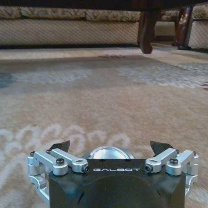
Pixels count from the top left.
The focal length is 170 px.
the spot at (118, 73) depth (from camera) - 0.753 m
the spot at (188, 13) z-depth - 1.516 m
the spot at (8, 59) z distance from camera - 1.069 m
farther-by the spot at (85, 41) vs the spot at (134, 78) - 1.047 m
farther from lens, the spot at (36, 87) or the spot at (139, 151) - The spot at (36, 87)
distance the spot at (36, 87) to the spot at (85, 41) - 1.301 m
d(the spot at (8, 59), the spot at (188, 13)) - 1.528 m
